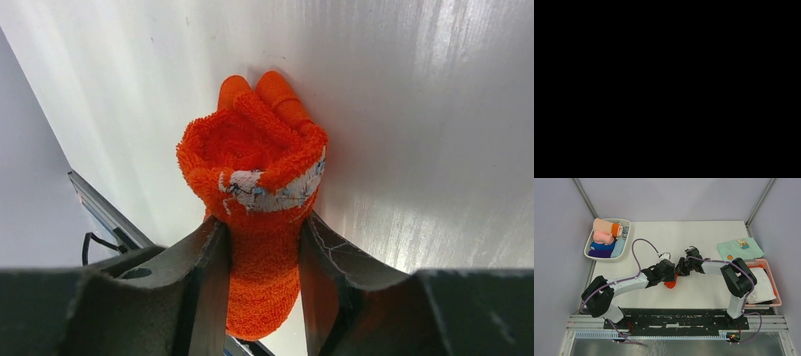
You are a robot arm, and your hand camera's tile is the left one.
Prompt: My fingers vs the towel at x=251, y=149: how far apart, left to right? Answer in a sentence.
Response: The left/right gap between the gripper fingers and the towel at x=251, y=149 measures 0.2 in to the left.

Prompt: What distance separates the towel at x=251, y=149 from the camera? Answer in a sentence.
Response: The camera sees the towel at x=251, y=149 at a depth of 5.2 in.

